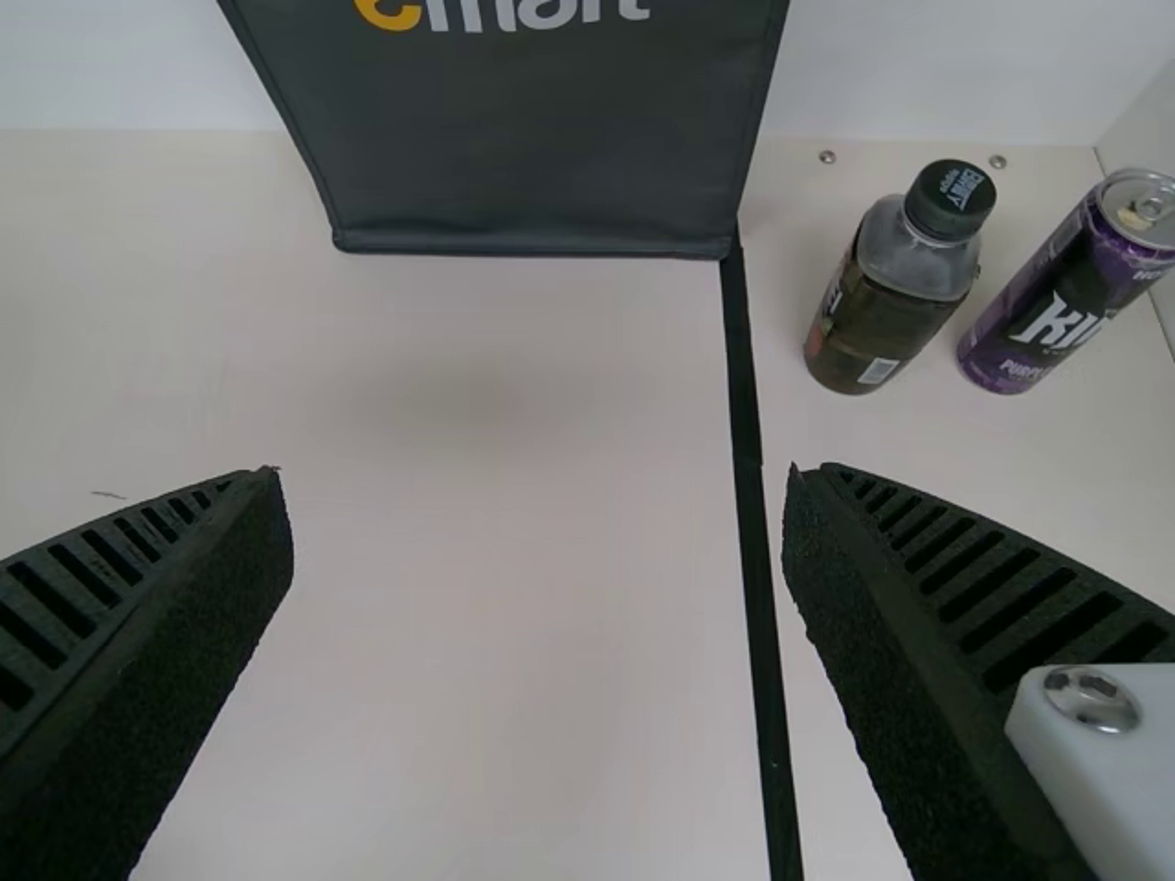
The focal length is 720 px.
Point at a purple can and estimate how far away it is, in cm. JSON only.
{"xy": [1074, 283], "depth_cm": 39.4}
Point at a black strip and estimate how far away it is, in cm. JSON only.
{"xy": [749, 459], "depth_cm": 47.4}
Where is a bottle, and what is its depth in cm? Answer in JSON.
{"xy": [895, 279], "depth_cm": 38.6}
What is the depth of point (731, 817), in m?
0.386
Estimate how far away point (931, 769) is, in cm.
6.9
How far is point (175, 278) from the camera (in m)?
0.530
